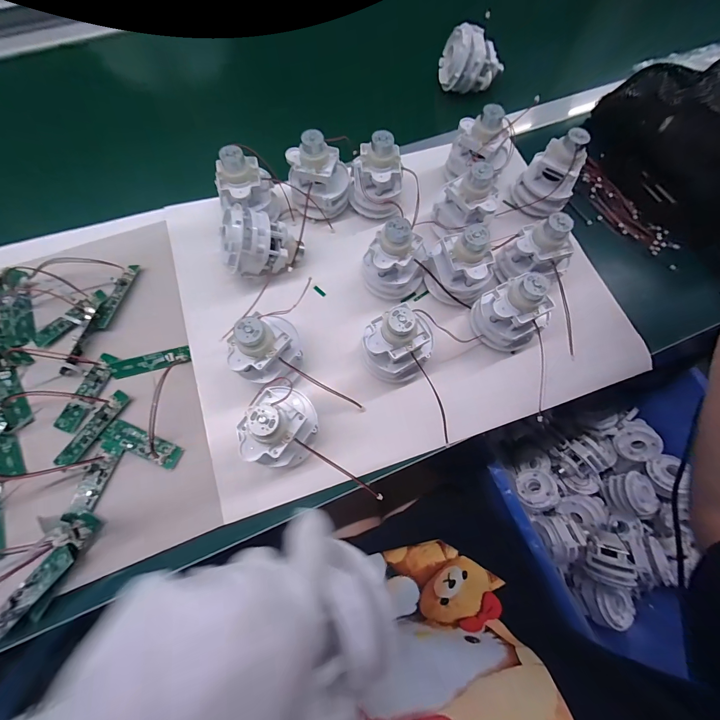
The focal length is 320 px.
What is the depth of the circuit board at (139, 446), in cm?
30.8
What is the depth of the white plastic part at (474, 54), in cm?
45.7
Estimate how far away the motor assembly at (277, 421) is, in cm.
27.8
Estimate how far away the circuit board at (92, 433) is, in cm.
30.9
